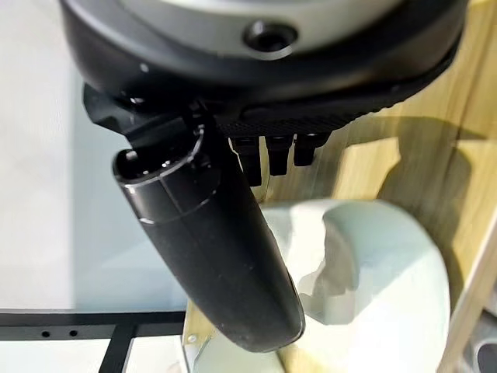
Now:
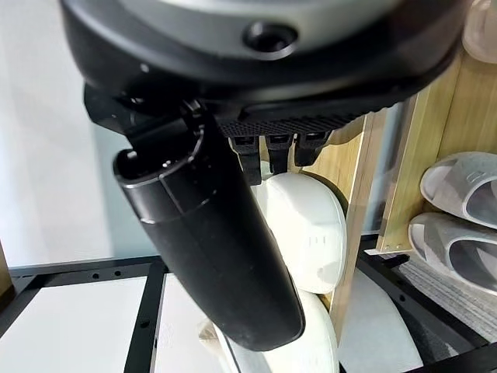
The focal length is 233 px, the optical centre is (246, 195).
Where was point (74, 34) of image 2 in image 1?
on the gripper
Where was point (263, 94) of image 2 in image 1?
on the gripper
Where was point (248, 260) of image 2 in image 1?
on the gripper
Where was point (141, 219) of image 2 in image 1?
on the gripper
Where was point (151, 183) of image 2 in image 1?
on the gripper
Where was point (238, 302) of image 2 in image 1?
on the gripper
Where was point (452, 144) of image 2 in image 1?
hidden
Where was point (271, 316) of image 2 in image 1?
on the gripper
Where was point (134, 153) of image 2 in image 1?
on the gripper
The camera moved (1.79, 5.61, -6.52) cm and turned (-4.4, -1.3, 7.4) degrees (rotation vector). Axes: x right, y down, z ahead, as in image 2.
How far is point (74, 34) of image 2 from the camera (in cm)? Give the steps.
In image 1: it moves with the camera, so can't triangulate
Depth by eye ~ 4.4 cm
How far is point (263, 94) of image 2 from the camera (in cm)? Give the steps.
In image 1: it moves with the camera, so can't triangulate
Depth by eye ~ 4.8 cm
